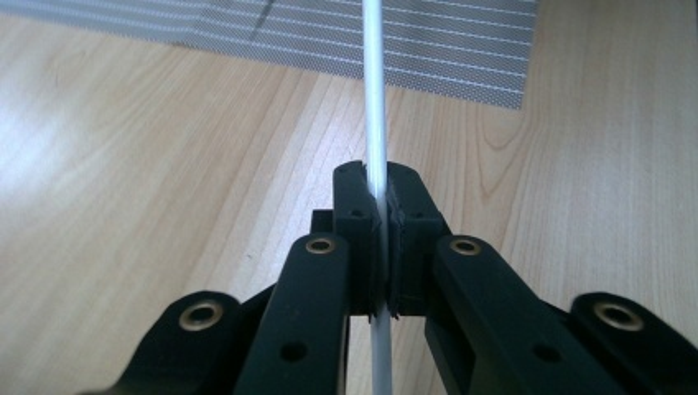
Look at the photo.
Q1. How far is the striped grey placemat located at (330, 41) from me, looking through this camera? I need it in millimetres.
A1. 231 millimeters

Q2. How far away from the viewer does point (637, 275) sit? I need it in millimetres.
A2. 158 millimeters

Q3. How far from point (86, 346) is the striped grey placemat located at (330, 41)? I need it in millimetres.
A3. 215 millimeters

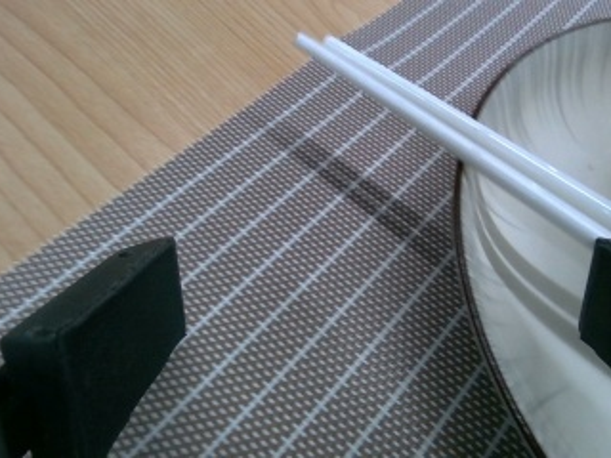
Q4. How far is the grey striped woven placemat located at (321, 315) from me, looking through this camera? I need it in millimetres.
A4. 116 millimeters

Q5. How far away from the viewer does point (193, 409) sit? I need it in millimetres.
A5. 106 millimeters

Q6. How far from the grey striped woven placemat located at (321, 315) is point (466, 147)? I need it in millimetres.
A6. 59 millimeters

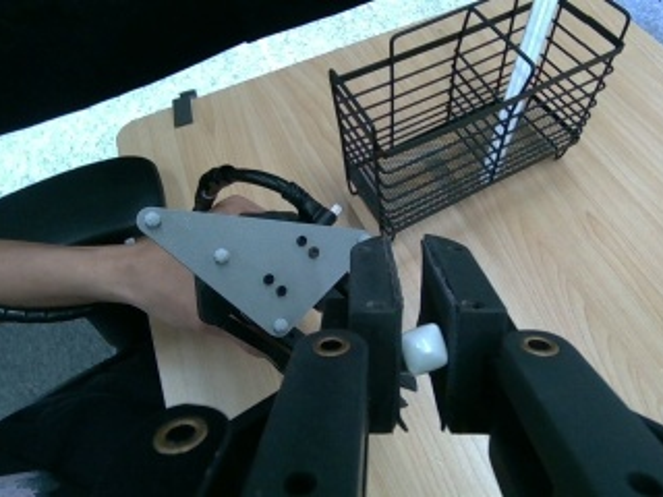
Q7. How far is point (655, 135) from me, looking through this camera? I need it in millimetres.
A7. 413 millimeters

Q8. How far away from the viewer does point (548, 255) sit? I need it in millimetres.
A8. 368 millimeters

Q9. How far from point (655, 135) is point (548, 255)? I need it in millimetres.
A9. 182 millimeters

